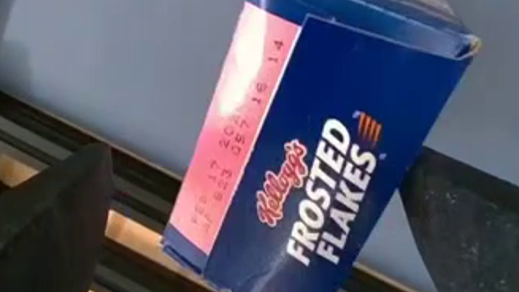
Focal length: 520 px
Q1. wrist cam: the blue cereal box located at (353, 49) above or below the jaws' center line, how far
A1. 3.0 centimetres up

Q2. How far apart sideways are the gripper tips and the blue cereal box located at (353, 49), and in what direction?
A2. 1.3 centimetres right

